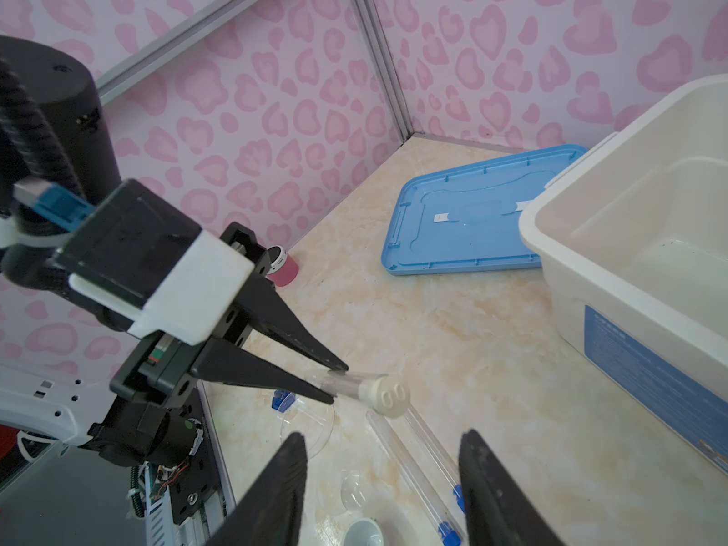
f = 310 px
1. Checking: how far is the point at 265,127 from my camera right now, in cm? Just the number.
68.7
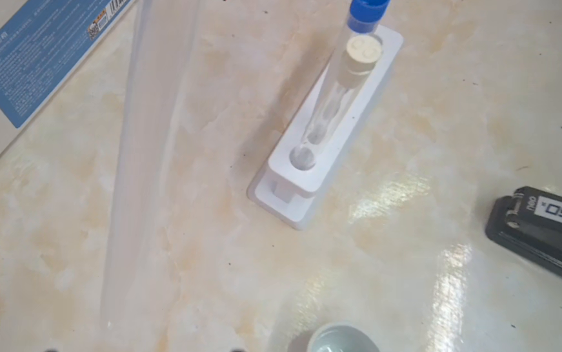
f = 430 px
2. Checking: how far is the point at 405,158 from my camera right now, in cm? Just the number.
38.2
